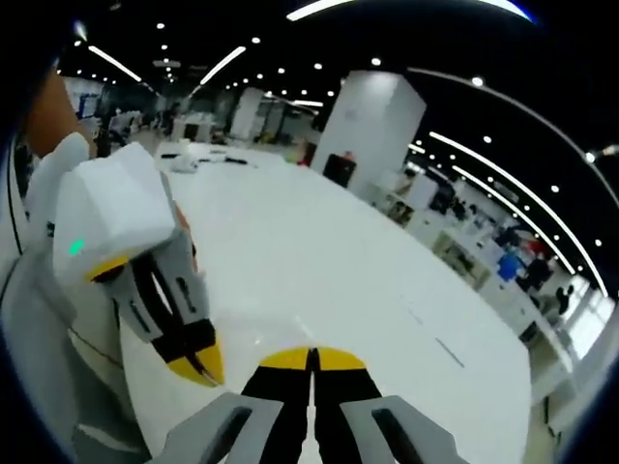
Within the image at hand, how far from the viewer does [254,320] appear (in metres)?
0.300

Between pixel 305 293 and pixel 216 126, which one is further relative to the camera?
pixel 216 126

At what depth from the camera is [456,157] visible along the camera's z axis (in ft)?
12.192

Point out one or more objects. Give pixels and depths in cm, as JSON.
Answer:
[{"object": "bag", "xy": [300, 329], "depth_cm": 31.9}, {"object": "white pillar", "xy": [372, 126], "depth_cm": 218.4}, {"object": "table", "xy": [387, 280], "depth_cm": 54.5}]

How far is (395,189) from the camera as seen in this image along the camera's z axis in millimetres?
2329

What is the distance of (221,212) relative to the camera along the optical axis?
53.3 centimetres

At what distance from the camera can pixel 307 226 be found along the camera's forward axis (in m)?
0.645

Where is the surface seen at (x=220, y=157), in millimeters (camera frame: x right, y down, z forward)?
(-515, -512, 1016)

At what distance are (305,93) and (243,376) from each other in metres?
5.654

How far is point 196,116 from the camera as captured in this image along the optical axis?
3257 millimetres

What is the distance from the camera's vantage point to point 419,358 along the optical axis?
0.333 meters

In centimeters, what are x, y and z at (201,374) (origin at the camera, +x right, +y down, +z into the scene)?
(-9.1, 10.8, 13.0)

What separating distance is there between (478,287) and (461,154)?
364.0 cm

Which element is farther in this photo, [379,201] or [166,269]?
[379,201]

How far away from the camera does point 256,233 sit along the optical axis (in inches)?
19.96

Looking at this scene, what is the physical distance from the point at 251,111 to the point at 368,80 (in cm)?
330.5

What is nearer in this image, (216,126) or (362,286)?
(362,286)

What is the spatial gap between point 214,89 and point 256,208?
4.901 metres
